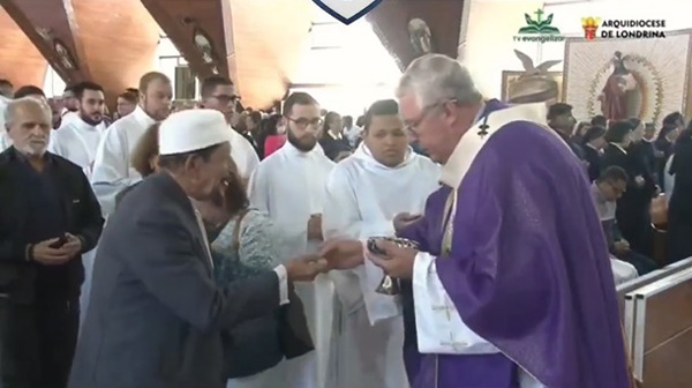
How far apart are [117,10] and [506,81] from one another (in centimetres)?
839

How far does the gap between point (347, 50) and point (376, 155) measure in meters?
13.7

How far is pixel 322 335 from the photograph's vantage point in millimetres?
4691

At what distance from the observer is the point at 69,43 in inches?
675

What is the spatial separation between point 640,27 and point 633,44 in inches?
11.8

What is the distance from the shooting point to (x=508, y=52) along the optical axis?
1437 centimetres

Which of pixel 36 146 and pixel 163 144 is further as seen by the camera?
pixel 36 146

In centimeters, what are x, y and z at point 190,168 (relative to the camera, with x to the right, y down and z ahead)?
(-44, -7, 249)

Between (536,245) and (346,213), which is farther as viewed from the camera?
(346,213)

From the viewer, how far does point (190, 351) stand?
96.5 inches

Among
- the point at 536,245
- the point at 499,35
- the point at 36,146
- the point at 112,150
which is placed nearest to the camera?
the point at 536,245

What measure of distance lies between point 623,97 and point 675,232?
6.40 m

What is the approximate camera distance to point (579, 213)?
2303 millimetres

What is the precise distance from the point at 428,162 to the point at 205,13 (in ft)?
38.3

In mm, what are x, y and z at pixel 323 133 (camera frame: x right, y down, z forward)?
(-214, -576, 8414)

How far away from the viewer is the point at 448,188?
2908mm

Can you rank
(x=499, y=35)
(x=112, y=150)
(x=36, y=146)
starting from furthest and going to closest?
(x=499, y=35), (x=112, y=150), (x=36, y=146)

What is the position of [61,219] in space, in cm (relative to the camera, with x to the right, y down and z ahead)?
(-135, 12, 421)

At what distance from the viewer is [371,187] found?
4.26m

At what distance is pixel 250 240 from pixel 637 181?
15.9 ft

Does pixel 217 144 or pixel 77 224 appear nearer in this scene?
pixel 217 144

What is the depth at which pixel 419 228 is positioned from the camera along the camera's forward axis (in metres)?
3.04

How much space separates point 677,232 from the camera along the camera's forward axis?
736cm
